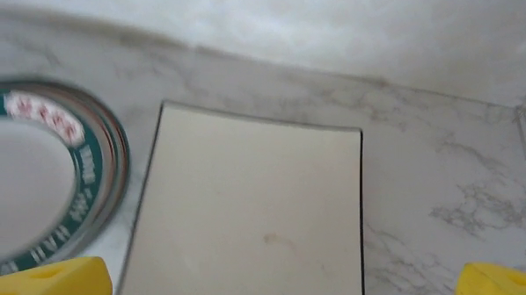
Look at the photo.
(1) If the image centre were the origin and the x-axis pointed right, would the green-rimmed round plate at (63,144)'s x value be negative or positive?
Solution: negative
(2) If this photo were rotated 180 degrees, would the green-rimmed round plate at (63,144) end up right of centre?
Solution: yes
